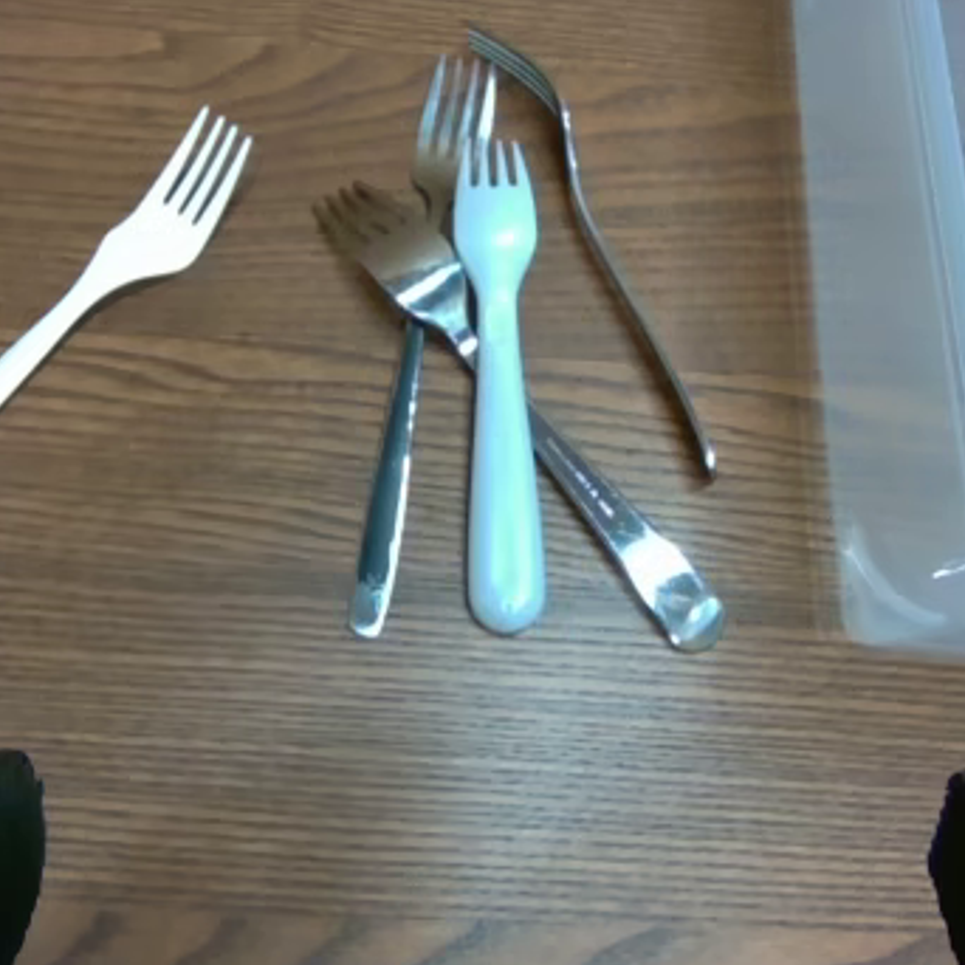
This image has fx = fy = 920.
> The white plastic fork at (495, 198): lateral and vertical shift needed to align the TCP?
Just 0.001 metres to the right and 0.023 metres up.
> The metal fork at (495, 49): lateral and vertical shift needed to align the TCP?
Just 0.001 metres to the right and 0.064 metres up.
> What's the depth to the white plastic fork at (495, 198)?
It's about 0.286 metres away.
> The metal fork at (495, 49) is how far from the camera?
Estimated at 0.333 metres.
